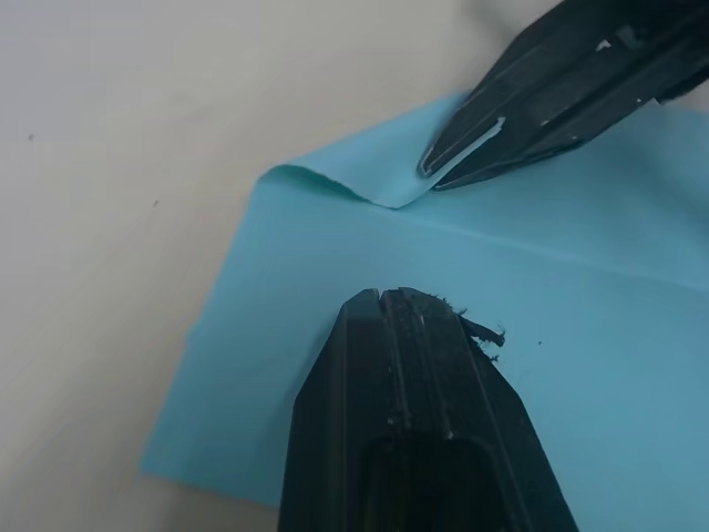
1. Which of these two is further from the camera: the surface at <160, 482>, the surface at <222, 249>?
The surface at <222, 249>.
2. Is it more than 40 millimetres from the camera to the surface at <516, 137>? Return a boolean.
True
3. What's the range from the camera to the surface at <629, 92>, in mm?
~94 millimetres.
